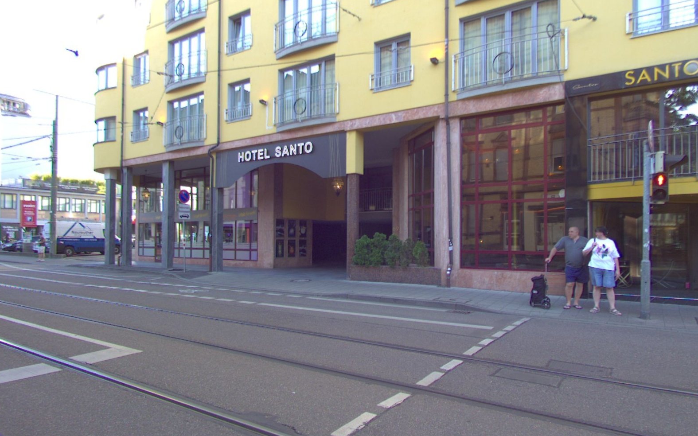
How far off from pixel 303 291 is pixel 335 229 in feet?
62.7

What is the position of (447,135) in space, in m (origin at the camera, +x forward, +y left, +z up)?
(12.93, -2.87, 2.33)

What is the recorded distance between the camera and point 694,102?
10057mm

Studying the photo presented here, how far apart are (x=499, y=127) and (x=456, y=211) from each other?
2.51 metres

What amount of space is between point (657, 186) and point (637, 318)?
8.28 ft

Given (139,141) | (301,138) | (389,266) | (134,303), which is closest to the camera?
(134,303)

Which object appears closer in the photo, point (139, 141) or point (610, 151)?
point (610, 151)

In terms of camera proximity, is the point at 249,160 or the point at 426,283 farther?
the point at 249,160

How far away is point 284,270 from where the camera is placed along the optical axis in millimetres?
20521

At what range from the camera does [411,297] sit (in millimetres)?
11115

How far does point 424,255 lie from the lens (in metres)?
13.4

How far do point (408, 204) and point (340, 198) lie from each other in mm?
8138

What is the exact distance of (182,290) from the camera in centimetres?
1350

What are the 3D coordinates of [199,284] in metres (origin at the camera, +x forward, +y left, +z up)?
(15.56, 5.26, -2.27)

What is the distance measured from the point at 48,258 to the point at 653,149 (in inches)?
1393

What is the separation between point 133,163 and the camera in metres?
22.0

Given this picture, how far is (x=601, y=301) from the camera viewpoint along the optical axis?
9.23 metres

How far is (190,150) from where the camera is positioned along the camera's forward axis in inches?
770

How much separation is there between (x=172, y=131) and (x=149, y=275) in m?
6.37

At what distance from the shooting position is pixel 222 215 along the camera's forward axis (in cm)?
1891

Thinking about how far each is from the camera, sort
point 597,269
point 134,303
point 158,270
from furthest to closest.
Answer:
point 158,270 > point 134,303 > point 597,269

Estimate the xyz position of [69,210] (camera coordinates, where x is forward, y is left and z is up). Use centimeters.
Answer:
(5272, 3313, 84)

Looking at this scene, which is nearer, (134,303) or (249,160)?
(134,303)
